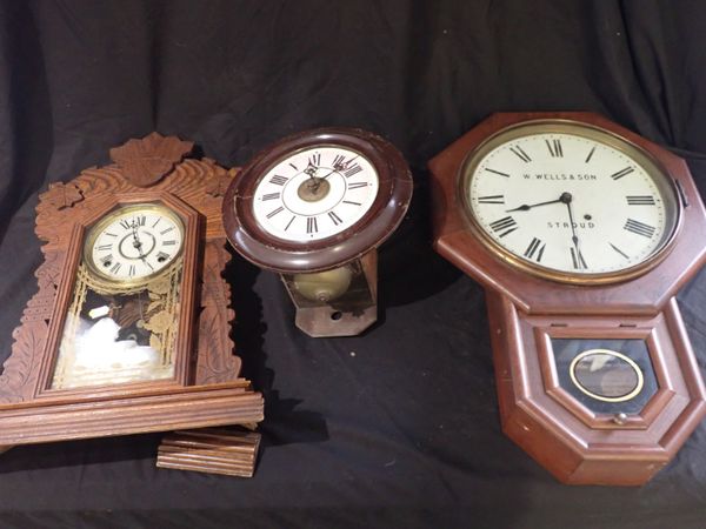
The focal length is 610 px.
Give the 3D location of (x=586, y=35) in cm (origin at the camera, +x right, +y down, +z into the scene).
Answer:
(46, -45, 120)

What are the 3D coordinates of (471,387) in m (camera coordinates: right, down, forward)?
(0.20, 0.21, 1.03)

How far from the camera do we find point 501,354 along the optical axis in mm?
978

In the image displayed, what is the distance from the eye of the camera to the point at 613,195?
105 cm

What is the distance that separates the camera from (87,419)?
36.4 inches

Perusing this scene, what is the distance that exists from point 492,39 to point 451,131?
0.19 metres

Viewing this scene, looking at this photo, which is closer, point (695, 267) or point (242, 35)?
point (695, 267)

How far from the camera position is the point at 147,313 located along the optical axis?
1.04 m

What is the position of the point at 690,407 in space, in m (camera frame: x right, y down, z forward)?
(0.47, 0.20, 0.84)

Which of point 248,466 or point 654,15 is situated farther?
point 654,15

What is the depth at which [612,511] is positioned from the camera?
0.90 metres

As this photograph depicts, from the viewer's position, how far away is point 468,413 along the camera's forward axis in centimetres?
100

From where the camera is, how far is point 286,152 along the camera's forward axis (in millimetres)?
1068

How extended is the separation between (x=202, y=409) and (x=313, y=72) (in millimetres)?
709

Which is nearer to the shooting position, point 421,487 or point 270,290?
point 421,487

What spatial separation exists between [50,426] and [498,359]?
71cm

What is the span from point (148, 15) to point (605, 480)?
1.16 meters

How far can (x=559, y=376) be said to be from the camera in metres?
0.87

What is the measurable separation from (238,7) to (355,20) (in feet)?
0.76

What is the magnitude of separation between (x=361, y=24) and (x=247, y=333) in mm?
640

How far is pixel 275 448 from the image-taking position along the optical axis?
0.98 metres
